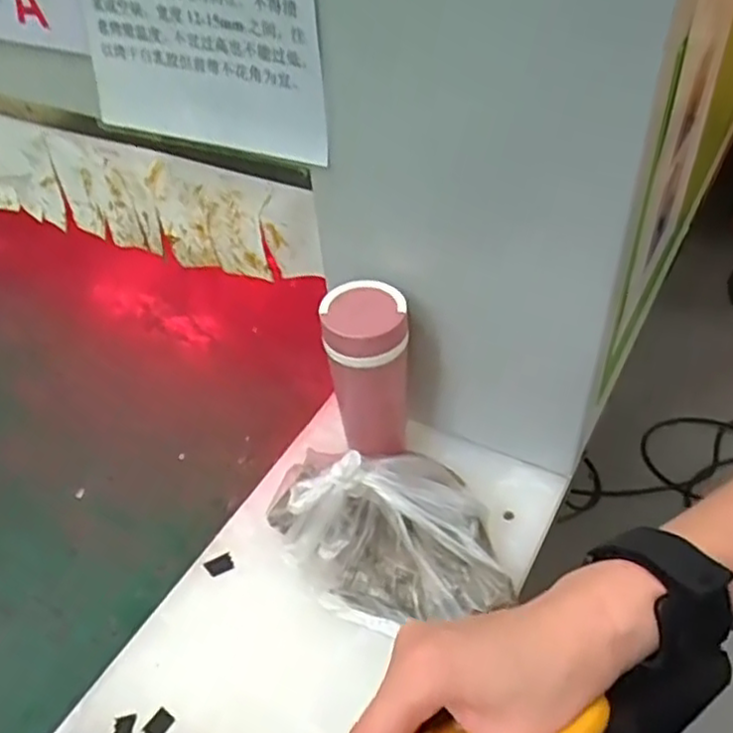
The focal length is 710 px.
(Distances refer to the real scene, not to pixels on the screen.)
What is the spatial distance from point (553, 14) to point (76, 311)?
32.05 inches

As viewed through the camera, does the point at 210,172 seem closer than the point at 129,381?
Yes

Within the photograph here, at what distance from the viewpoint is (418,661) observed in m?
0.27

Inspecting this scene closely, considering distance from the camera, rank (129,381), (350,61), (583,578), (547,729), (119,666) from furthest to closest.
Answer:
1. (129,381)
2. (119,666)
3. (350,61)
4. (583,578)
5. (547,729)

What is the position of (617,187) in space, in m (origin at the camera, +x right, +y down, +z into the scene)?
(0.148, -0.106, 0.416)

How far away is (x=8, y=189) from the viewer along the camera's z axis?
0.83 m

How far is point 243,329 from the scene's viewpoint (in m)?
0.88

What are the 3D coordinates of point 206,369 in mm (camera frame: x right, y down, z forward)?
(-189, 4, 830)

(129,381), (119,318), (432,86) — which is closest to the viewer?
(432,86)

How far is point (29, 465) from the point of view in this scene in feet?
2.44

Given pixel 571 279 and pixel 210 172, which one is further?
pixel 210 172

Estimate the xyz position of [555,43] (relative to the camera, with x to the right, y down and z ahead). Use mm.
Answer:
(72, -123, 269)

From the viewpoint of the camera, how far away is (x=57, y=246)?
100.8 cm

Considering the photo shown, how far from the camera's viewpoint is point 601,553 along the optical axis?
1.047 ft

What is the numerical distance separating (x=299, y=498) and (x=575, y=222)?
272 millimetres

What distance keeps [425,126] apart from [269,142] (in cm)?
16.3

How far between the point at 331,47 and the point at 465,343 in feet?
0.95

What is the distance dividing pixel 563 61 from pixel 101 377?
68.9 centimetres

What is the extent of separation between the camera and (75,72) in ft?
1.96

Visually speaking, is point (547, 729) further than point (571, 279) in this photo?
No

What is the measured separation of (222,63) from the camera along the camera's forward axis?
514 mm

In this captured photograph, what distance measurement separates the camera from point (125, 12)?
1.719 feet

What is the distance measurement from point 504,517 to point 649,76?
400 mm
